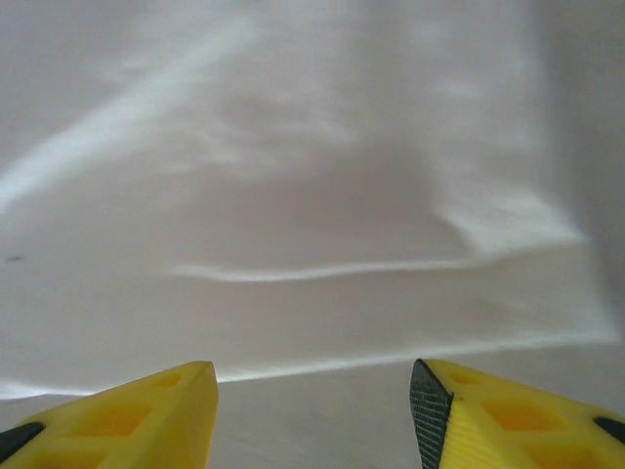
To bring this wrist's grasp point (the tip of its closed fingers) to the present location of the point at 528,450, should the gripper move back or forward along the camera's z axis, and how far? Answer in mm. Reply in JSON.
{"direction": "back", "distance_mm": 35}

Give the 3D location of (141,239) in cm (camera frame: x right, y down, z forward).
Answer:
(-6.8, 0.2, 15.6)

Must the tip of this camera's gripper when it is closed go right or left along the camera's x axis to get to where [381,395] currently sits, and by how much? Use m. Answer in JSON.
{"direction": "right", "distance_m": 0.024}

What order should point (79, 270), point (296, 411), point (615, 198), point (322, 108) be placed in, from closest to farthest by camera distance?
point (615, 198)
point (322, 108)
point (296, 411)
point (79, 270)

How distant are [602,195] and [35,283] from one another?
0.234 m

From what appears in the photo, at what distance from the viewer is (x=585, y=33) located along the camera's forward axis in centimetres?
8.8

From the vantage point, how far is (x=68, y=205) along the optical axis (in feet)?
0.549

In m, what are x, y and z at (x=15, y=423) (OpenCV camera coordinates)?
(-0.170, 0.109, 0.221)

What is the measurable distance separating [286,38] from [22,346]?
0.704ft

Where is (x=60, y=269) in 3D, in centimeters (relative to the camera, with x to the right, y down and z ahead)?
(-11.8, 1.6, 18.1)

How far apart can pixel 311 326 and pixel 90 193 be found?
0.108 metres

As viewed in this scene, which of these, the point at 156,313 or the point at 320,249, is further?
the point at 156,313

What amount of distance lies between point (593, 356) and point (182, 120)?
0.146 m

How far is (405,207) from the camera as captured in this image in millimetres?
113

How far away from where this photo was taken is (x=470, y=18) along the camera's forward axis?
0.313 feet

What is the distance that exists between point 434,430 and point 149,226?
0.407 ft

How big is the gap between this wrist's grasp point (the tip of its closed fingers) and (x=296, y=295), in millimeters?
45

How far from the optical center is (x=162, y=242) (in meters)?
0.152

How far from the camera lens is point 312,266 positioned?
0.130m

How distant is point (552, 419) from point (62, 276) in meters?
0.198

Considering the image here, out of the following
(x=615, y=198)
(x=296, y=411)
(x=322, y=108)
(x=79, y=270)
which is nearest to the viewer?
(x=615, y=198)

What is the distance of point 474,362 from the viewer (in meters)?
0.118

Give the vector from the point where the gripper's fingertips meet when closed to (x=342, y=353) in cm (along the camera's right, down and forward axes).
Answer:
(1.1, 0.6, 4.1)

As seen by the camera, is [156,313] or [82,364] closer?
[156,313]

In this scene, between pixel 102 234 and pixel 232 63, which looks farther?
pixel 102 234

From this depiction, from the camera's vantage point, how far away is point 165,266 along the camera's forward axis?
15.5cm

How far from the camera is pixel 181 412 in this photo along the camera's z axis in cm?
7.1
